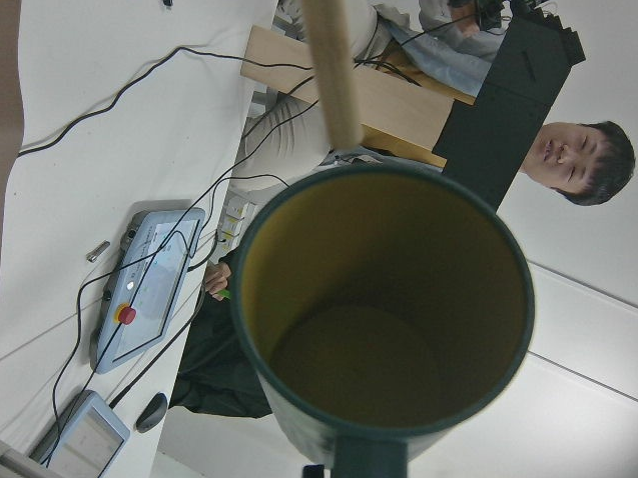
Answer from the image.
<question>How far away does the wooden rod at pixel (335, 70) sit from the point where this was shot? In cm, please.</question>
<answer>About 9.8 centimetres.</answer>
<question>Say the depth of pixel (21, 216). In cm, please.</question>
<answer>About 52.5 centimetres.</answer>
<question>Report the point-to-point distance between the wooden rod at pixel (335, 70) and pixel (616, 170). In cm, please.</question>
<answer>About 124.9 centimetres.</answer>
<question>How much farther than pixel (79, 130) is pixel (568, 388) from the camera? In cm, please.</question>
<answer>About 168.3 centimetres.</answer>
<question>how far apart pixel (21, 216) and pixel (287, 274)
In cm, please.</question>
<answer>About 49.3 centimetres.</answer>
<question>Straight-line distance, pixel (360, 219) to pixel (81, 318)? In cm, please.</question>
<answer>About 70.3 centimetres.</answer>
